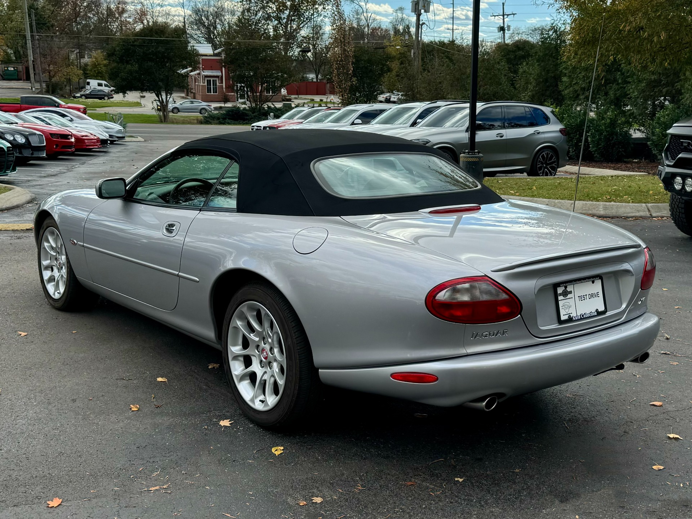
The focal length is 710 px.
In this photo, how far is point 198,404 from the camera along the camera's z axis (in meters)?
4.04

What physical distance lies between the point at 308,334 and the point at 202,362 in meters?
1.64

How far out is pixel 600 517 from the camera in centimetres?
288

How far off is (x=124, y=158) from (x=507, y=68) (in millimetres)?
27438

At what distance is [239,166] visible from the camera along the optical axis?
410 cm

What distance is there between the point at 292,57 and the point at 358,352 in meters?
59.2

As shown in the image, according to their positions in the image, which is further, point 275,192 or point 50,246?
point 50,246

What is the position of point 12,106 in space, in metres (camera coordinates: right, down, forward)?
(-15.58, -7.13, 33.34)

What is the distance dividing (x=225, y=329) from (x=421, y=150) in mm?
1776

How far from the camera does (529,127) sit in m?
15.7

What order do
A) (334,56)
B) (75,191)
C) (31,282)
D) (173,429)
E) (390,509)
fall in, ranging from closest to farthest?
(390,509) → (173,429) → (75,191) → (31,282) → (334,56)

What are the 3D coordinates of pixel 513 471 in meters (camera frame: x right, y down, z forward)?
(0.77, 0.98, 3.28)

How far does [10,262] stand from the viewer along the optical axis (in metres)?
7.53

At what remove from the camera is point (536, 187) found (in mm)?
13259

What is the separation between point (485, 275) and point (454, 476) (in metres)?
0.95

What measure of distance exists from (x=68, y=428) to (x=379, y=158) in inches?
90.3

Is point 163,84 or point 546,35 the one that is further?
point 163,84

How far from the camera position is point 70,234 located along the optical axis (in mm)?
5339

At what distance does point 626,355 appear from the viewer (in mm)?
3434

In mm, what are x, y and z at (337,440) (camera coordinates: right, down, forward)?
(-44, 912, 3590)

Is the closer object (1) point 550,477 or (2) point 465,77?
(1) point 550,477

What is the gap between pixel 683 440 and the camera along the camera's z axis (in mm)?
3608

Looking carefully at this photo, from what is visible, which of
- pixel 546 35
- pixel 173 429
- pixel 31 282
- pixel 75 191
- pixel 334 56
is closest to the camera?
pixel 173 429
